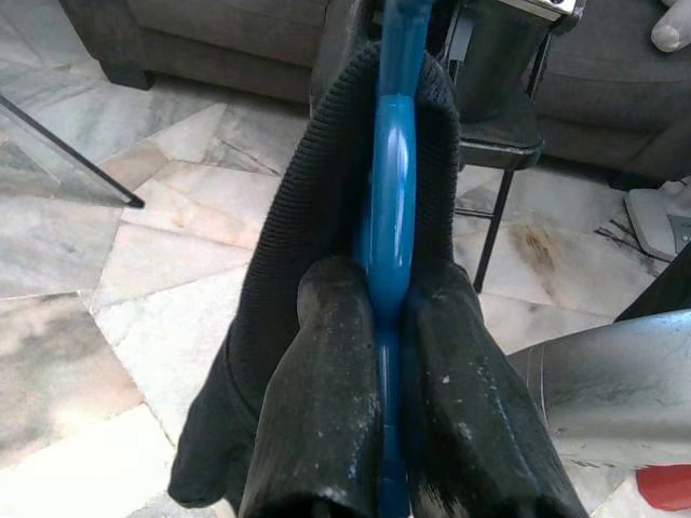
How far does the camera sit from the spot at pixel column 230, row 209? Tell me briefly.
Roughly 1043 mm from the viewpoint.
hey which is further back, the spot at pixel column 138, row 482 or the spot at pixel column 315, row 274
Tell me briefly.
The spot at pixel column 138, row 482.
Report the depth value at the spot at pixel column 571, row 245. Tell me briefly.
Around 1126 mm.
